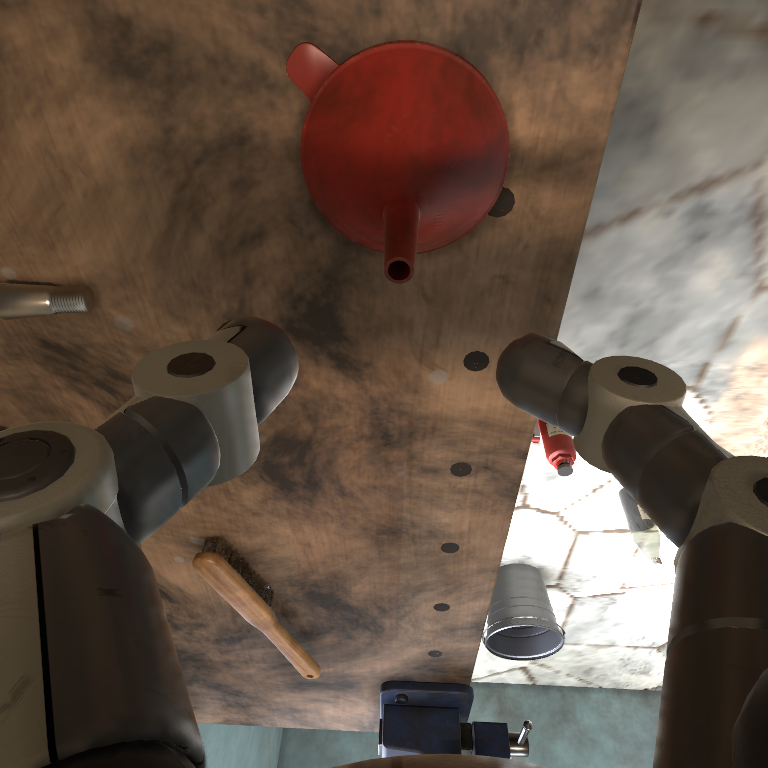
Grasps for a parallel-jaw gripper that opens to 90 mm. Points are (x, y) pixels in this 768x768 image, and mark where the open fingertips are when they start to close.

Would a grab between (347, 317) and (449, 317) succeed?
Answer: No

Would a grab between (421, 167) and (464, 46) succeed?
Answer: No

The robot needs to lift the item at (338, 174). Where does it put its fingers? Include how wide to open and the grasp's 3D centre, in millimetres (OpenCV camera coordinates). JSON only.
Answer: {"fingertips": [[344, 242], [456, 245]], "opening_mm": 49, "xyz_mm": [7, -62, 253]}

